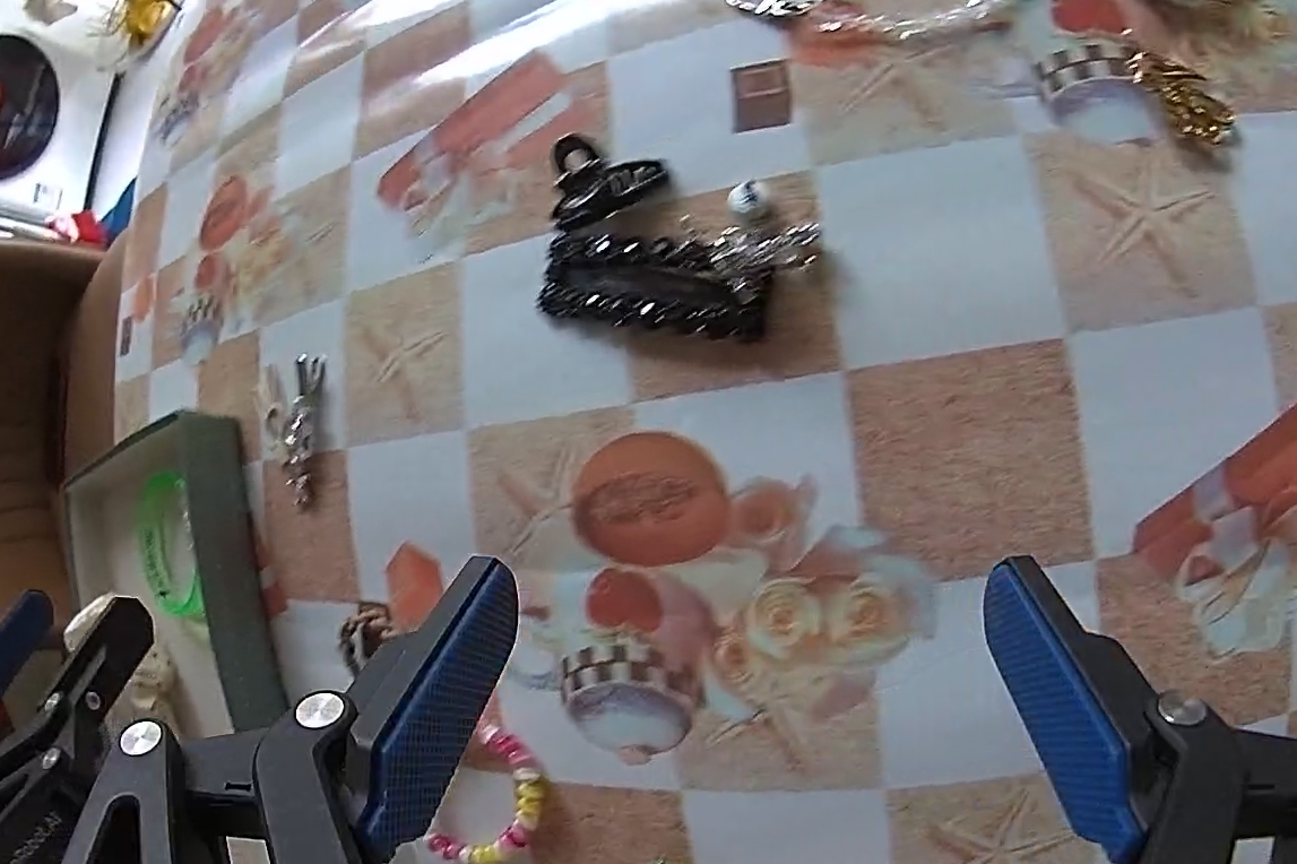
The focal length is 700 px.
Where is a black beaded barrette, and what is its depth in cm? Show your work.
Location: (663, 283)
Opposite edges: (650, 328), (662, 238)
Apparent size = sqrt((662 - 650)**2 + (328 - 238)**2) = 91 px
Actual size ~ 2.8 cm
Distance = focal length * actual size / apparent size = 700 * 2.8 / 91 = 21.5 cm
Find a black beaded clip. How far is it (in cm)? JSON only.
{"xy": [594, 186], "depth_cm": 20.9}
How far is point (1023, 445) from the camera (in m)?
0.187
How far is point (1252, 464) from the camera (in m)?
0.167
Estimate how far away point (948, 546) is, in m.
0.189
